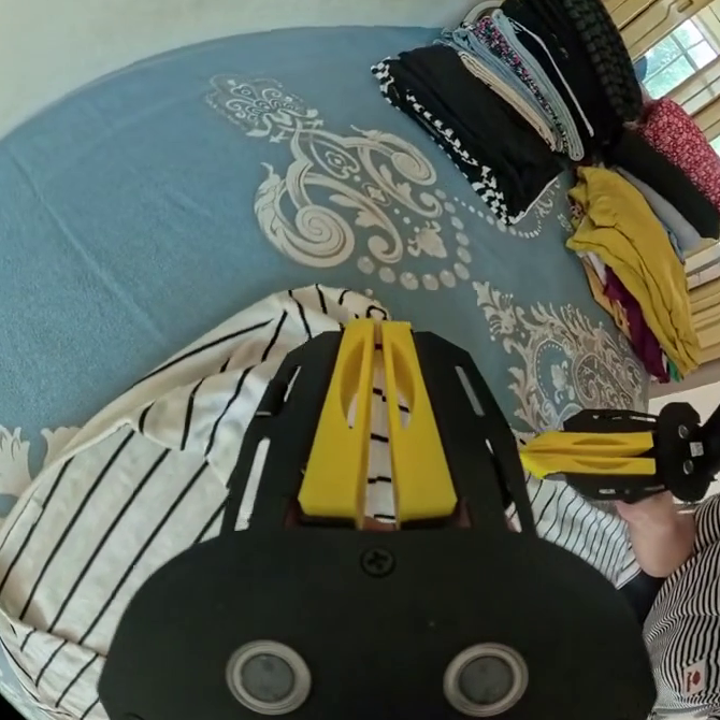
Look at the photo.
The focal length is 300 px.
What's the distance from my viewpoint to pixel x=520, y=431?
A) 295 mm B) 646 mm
A
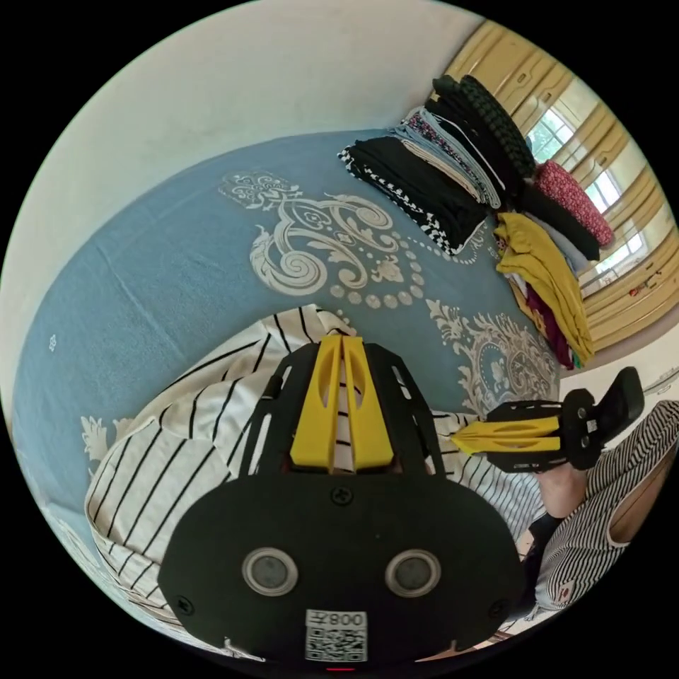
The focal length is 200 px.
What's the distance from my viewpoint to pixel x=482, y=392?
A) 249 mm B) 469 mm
A
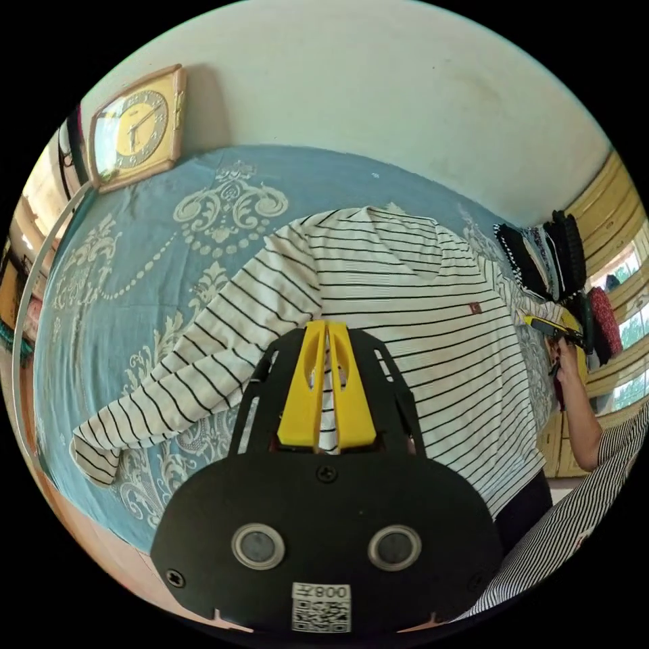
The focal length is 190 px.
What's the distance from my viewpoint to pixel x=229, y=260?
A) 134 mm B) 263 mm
B
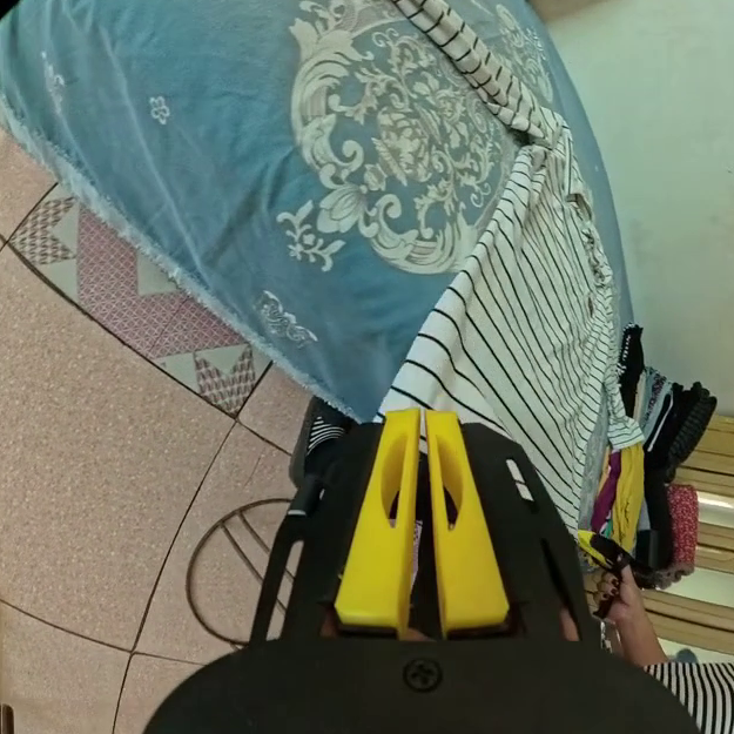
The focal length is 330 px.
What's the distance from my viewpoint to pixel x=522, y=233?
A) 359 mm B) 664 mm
A
